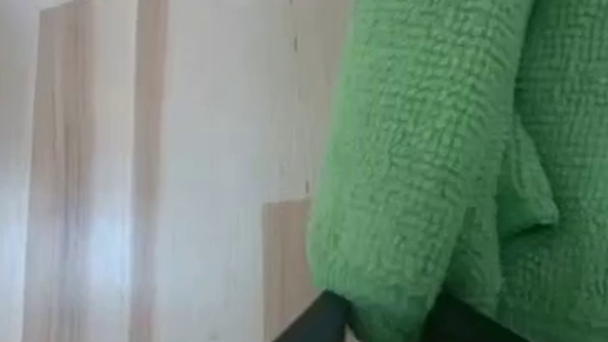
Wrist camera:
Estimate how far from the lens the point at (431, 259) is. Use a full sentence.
The point at (431, 259) lies at roughly 0.088 metres from the camera.
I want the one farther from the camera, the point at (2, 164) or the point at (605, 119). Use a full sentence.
Comparing the point at (605, 119) and the point at (2, 164), the more distant object is the point at (2, 164).
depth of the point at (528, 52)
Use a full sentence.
The distance between the lens and the point at (528, 52) is 0.110 metres.
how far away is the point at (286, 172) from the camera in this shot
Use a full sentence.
From the viewpoint of this photo, the point at (286, 172) is 0.135 metres away.
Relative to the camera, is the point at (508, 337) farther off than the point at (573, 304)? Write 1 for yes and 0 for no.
0
